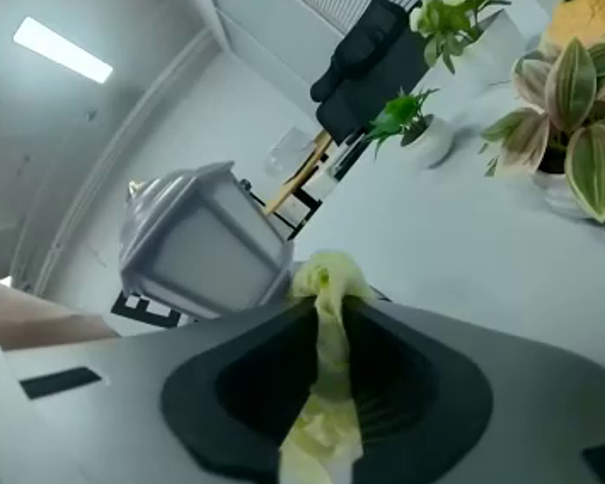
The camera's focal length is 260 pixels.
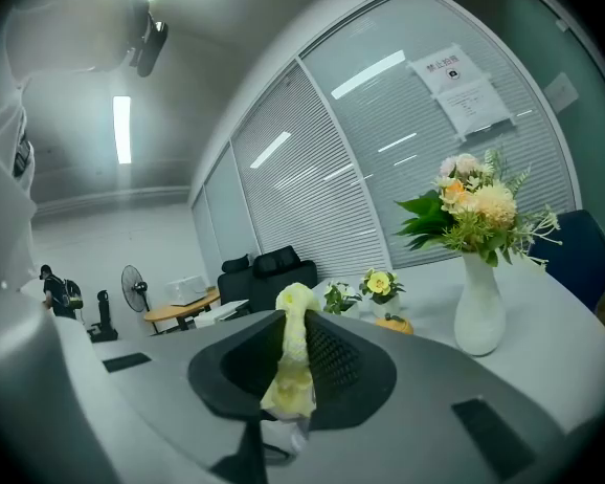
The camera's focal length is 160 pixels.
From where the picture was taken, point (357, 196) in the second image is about 0.84 m away.
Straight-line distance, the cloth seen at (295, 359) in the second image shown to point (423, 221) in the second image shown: 0.24 m.
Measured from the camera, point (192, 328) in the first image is 0.09 m away.
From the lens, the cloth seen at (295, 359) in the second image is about 0.10 m away.
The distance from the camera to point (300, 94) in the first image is 2.54 m.
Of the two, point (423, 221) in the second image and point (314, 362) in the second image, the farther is point (423, 221) in the second image.
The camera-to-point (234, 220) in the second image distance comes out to 1.74 m.
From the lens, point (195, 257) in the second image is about 2.85 m away.
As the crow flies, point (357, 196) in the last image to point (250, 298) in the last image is 0.97 m.
